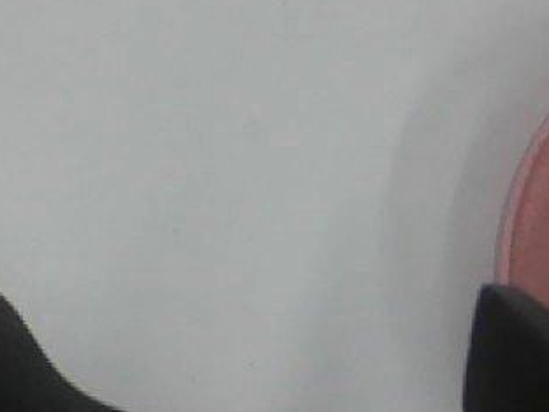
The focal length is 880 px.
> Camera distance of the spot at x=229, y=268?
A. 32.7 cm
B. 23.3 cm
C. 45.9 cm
A
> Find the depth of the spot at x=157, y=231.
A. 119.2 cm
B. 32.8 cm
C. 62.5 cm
B
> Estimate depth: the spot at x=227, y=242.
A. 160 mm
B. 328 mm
B
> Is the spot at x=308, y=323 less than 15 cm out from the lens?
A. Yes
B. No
B
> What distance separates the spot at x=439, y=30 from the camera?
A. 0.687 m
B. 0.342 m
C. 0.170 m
B
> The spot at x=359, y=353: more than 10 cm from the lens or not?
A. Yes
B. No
A
